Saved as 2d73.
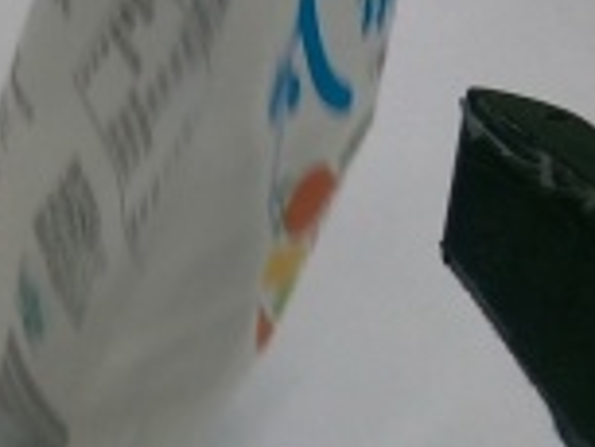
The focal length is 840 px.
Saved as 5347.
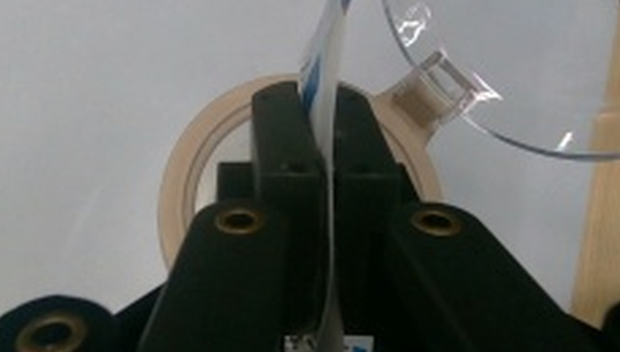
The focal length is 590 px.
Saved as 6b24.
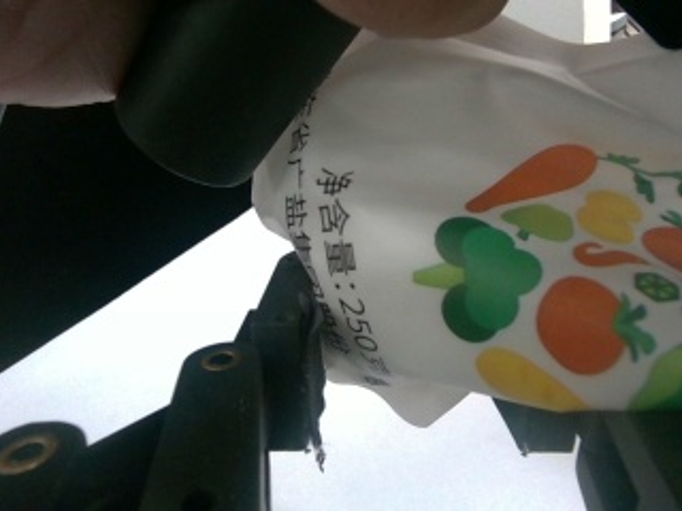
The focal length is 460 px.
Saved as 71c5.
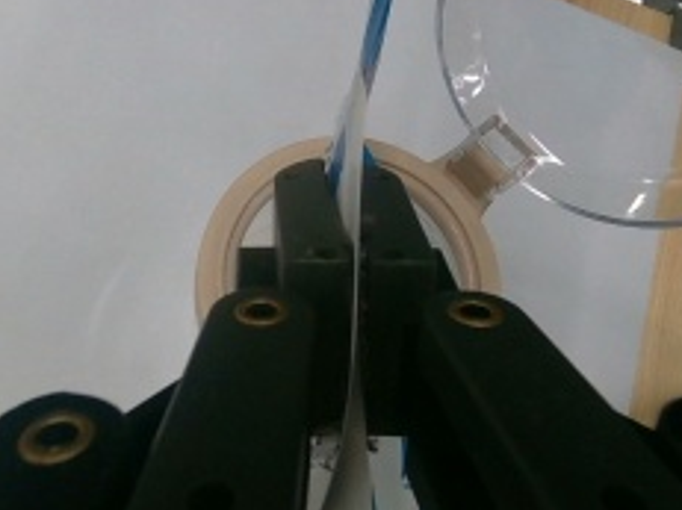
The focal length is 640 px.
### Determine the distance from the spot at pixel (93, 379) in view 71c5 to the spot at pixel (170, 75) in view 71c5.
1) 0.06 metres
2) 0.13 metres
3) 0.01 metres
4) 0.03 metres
2)

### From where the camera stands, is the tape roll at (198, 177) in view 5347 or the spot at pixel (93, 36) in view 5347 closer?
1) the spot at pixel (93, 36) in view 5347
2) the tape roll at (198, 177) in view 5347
2)

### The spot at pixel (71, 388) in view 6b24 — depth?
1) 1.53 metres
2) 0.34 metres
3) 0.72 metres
2)

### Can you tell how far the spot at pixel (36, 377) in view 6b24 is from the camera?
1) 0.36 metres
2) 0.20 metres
1)

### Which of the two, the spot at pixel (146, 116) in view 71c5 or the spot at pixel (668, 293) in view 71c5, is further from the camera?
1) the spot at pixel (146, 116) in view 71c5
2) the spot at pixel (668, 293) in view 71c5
2)

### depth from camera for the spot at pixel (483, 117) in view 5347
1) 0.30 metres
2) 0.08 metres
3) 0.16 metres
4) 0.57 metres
3)

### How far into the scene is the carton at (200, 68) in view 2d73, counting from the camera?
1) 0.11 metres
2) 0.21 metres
1)

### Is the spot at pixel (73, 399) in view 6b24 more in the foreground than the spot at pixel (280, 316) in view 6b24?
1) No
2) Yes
1)

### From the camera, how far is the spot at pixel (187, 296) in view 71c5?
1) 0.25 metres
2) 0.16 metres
1)

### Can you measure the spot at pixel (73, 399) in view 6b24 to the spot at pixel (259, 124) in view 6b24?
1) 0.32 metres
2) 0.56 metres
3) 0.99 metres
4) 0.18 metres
1)

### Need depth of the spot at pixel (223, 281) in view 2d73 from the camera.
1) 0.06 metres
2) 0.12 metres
2)

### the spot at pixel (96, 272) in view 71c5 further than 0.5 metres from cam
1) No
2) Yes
1)

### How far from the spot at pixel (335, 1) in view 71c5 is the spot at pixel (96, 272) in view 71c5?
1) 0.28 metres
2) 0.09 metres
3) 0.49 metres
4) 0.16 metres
4)

